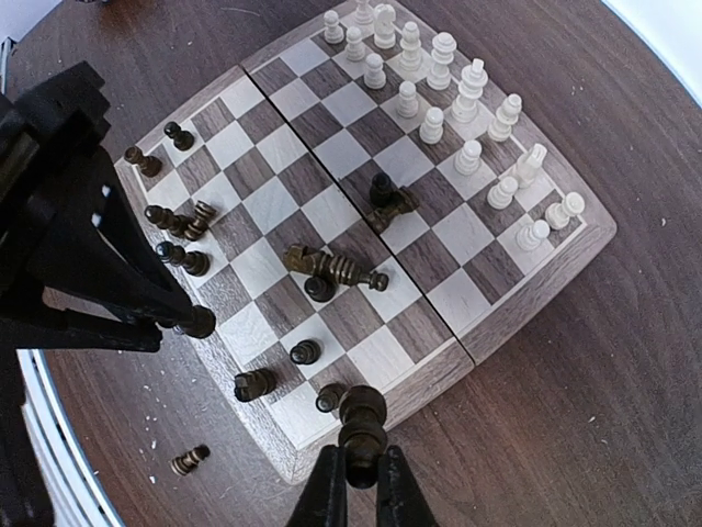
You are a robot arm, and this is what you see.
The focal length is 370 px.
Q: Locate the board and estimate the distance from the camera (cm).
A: (263, 282), 23.4 cm
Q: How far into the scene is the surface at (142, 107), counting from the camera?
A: 30.4 cm
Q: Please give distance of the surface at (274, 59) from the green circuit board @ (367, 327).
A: can't see any green circuit board
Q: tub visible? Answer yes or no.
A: no
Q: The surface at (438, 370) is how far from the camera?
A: 21.4 cm
